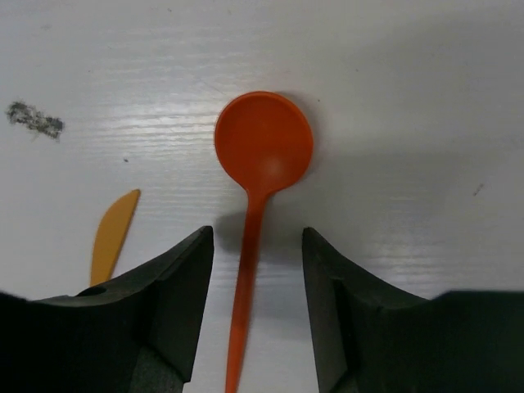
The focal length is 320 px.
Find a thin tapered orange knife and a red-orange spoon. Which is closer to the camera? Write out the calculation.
Thin tapered orange knife: pixel (115, 223), depth: about 16.1 cm
Red-orange spoon: pixel (263, 133), depth: about 13.1 cm
Compare the depths: 13.1 < 16.1
Closer to the camera: red-orange spoon
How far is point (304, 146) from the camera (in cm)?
13.0
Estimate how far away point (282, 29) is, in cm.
12.9
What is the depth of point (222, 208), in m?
0.15
